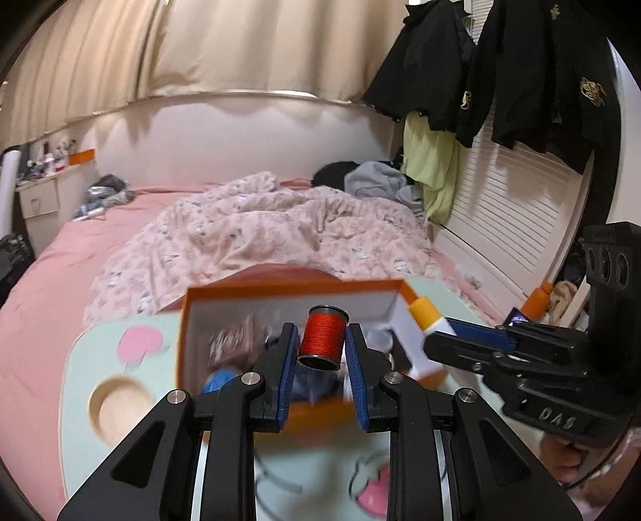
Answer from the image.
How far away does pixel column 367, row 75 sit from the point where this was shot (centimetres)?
around 105.6 centimetres

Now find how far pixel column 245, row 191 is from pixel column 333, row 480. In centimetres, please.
around 110.4 centimetres

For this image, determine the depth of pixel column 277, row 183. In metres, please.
around 1.161 metres

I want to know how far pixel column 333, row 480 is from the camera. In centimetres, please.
around 14.3 centimetres

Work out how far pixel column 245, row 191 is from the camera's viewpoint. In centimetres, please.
around 105.4 centimetres

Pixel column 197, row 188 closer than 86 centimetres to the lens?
no

